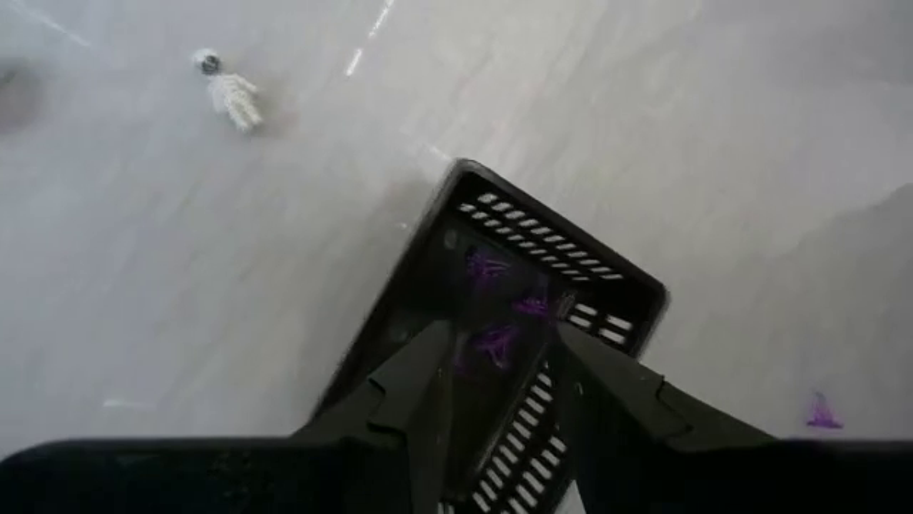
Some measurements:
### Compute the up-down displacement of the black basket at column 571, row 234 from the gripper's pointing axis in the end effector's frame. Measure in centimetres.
Approximately 0.1 centimetres up.

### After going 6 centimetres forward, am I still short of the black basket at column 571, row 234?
Yes

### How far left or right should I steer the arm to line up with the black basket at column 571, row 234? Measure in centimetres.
Estimate: 3.5 centimetres to the right.

